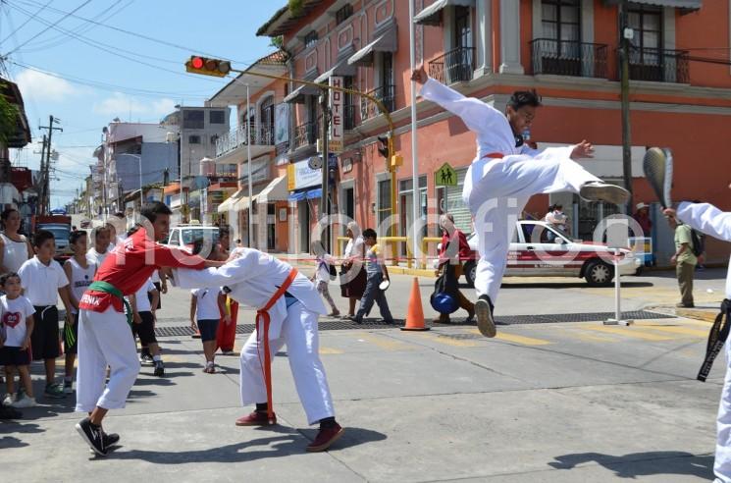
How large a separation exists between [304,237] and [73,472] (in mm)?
35991

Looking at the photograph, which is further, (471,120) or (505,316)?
(505,316)

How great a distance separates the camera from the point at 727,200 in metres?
26.7

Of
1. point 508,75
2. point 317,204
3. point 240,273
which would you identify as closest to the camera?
point 240,273

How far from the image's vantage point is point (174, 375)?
8812 millimetres

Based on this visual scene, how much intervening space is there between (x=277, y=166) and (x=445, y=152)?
778 inches

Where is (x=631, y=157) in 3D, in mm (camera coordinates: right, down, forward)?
(8389, -2647, 24750)

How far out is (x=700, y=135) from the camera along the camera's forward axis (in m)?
26.7

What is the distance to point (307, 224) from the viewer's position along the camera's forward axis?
4072 centimetres

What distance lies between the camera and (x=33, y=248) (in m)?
8.85

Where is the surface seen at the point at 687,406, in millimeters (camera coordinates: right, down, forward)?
(2902, 1491, 7074)

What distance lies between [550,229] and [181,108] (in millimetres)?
64909

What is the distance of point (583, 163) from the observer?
24531mm

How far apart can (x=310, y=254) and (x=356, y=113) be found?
7830mm

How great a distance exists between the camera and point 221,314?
30.5ft

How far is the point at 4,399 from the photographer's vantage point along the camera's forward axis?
24.1 feet

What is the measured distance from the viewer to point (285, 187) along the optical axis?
4231cm

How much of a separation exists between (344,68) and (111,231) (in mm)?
25331

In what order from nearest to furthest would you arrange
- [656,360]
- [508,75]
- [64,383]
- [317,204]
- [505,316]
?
[64,383], [656,360], [505,316], [508,75], [317,204]

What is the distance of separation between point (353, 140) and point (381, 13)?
19.0 feet

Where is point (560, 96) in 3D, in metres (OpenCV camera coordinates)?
(6.13, -4.54, 24.62)

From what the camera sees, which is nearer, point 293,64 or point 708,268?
point 708,268

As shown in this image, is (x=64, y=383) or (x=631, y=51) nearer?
(x=64, y=383)
